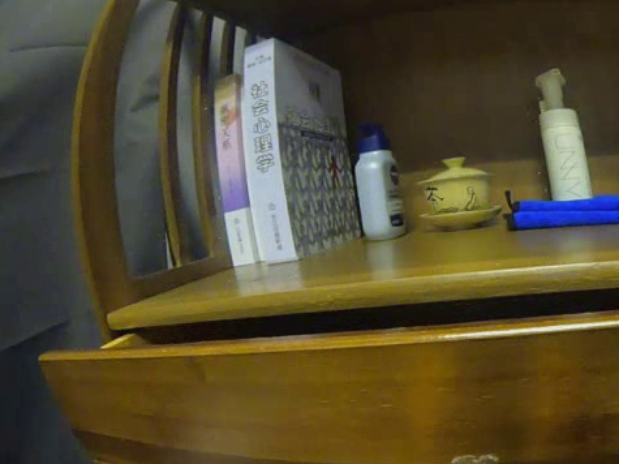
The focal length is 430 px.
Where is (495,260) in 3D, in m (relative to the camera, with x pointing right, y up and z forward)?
(0.097, -0.015, 0.208)

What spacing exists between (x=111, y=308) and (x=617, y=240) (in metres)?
0.352

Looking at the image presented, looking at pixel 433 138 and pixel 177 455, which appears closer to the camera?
pixel 177 455

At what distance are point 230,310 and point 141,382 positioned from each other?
73 millimetres

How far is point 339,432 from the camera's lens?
0.457 feet

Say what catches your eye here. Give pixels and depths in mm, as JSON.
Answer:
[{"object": "white bottle", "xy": [379, 184], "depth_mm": 413}, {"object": "drawer", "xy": [507, 406], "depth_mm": 112}, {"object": "taller book", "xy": [279, 151], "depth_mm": 373}, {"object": "folded blue cloth", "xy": [585, 213], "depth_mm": 300}, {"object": "thin book", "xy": [230, 171], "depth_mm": 437}, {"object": "small lidded cup", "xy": [455, 190], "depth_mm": 388}]

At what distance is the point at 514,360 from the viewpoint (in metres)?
0.110

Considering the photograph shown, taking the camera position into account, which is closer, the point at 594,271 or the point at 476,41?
the point at 594,271

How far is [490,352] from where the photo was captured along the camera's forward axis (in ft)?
0.372

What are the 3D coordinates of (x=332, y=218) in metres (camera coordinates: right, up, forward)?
(0.024, 0.016, 0.450)

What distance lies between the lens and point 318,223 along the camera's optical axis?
0.420 metres

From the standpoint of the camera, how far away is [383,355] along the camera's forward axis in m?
0.129

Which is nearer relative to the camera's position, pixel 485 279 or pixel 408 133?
pixel 485 279

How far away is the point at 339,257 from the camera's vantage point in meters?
0.340

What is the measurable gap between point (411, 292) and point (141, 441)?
172 millimetres

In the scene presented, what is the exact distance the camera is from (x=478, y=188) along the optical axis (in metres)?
0.385

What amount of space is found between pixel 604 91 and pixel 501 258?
0.394m

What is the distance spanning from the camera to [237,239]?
441 millimetres
